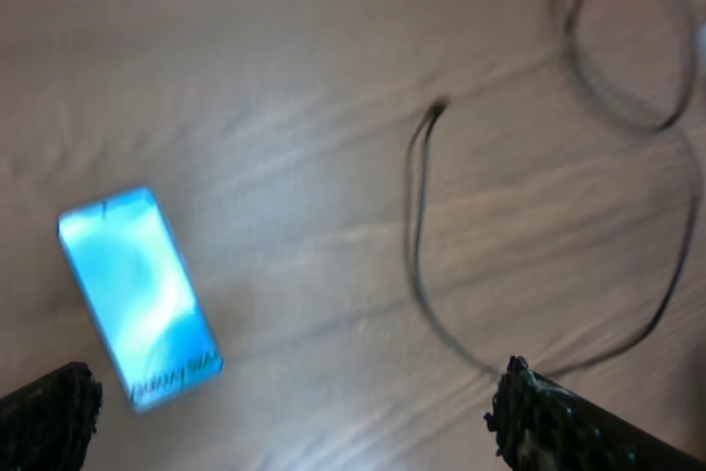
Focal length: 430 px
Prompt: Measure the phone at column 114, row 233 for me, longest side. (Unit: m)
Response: 0.158 metres

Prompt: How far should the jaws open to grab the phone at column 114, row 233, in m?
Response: 0.075 metres

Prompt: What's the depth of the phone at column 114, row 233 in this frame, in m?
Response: 0.317 metres

